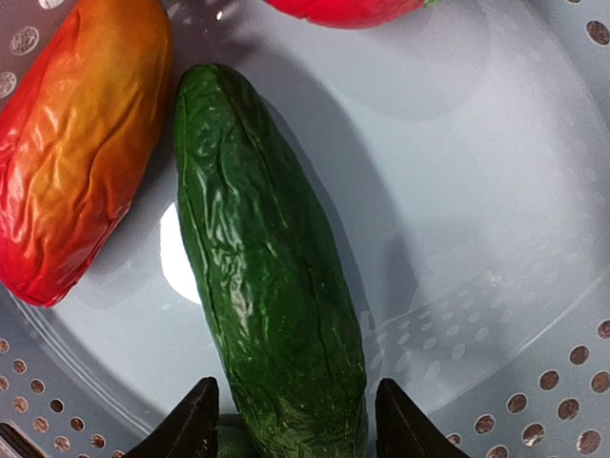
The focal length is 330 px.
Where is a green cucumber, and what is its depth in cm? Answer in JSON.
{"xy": [259, 240], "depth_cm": 7.1}
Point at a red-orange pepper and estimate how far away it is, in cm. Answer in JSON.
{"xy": [83, 116], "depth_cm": 5.9}
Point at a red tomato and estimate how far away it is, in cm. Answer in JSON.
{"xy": [331, 13], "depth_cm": 5.6}
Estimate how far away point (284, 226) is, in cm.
7.2
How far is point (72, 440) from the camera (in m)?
0.116
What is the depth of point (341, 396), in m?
0.076
